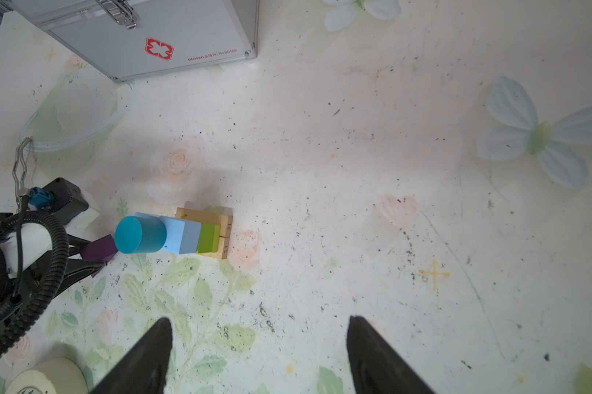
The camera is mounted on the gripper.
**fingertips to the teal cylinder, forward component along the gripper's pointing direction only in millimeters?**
Approximately 106 mm.

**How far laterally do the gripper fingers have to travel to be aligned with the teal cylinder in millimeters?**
Left: 96 mm.

